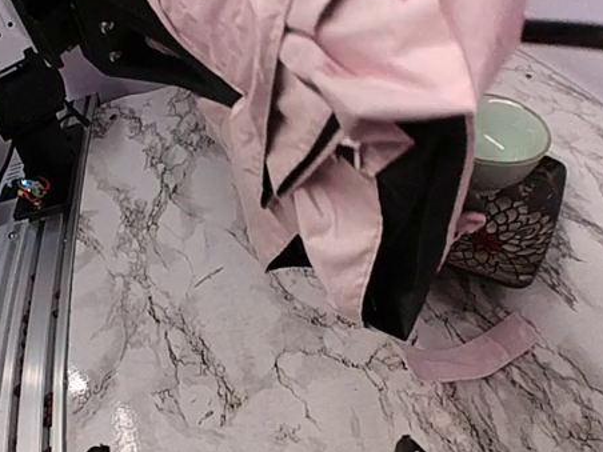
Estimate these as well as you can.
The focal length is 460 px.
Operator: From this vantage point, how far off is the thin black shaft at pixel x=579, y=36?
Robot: Around 9 centimetres.
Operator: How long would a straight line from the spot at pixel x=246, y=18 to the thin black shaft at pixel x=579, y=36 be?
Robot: roughly 8 centimetres
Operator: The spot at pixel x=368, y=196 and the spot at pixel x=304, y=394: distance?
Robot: I'd say 21 centimetres.
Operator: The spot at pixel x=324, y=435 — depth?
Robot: The camera is 26 centimetres from the spot at pixel x=324, y=435.
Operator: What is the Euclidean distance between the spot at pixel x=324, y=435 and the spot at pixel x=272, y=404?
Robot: Around 4 centimetres, point to point.
